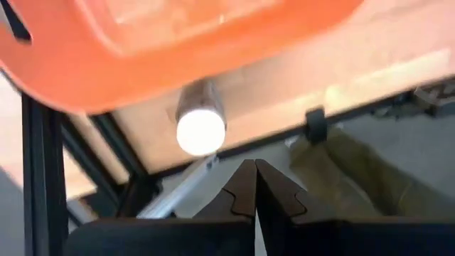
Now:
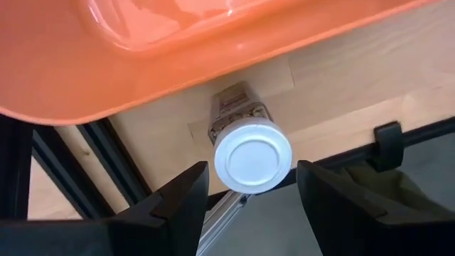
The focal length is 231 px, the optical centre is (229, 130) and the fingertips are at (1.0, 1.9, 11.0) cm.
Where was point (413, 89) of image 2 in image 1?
[331, 84]
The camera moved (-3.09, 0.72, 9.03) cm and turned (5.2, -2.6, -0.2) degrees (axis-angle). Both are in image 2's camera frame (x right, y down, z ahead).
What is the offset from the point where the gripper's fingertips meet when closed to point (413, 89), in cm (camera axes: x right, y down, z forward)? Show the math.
Same point in image 1: (331, 84)
Lens distortion: small
Corrected for the turn = (331, 84) rotated by (-5.2, 2.6, 0.2) degrees = (342, 105)
Disparity in x = 342 - 413 = -71 px
Pixels from centre = 342 - 229 = 113 px
Depth = (focal length * move right - pixels from centre * move ahead) / disparity = (231 * (-3.09) - 113 * 9.03) / (-71) = (-713.79 - 1020.39) / (-71) = -1734.18 / (-71) = 24.4 cm
Right of the camera ~ 19.7 cm
Down from the camera ~ -4.3 cm
From the fingertips = (right, down, depth) - fingertips = (19.7, -4.3, 24.4) - (1.0, 1.9, 11.0) = (18.7, -6.2, 13.4) cm
Would the fingertips close on that exact spot? no
